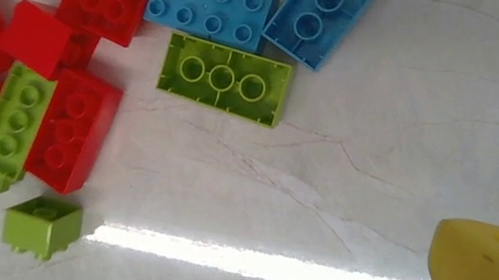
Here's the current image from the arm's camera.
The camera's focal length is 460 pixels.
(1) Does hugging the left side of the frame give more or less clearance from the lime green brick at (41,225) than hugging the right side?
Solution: Less.
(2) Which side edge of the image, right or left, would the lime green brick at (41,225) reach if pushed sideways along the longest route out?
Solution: Right.
